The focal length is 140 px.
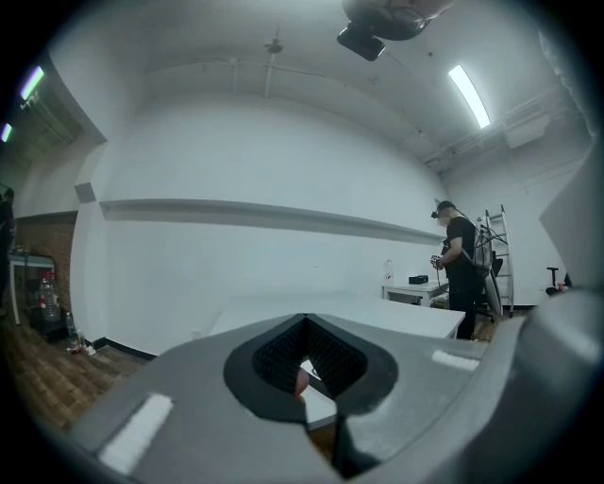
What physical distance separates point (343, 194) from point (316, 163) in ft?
1.35

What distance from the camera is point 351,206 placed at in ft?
4.39

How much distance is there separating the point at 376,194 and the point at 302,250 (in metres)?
1.07

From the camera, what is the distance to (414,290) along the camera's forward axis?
1.09 m

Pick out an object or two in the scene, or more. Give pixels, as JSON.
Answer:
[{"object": "person", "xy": [460, 265]}, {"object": "table", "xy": [377, 318]}]

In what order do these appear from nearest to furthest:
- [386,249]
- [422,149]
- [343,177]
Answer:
[343,177] < [386,249] < [422,149]

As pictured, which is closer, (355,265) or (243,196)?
(243,196)

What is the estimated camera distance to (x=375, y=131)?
173.5 cm

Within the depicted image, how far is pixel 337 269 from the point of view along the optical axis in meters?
1.33

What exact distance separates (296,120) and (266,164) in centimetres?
76.7

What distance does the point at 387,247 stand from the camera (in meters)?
1.57

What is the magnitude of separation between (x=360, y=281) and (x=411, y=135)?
2.41 m

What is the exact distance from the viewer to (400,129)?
1586mm

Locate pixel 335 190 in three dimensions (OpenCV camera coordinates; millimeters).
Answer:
(312, -503, 1310)

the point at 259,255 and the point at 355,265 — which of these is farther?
the point at 355,265

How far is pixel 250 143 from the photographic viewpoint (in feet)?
3.69

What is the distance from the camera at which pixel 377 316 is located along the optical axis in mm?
572

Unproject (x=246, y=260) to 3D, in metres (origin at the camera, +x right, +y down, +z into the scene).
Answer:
(-0.454, 0.144, 1.098)
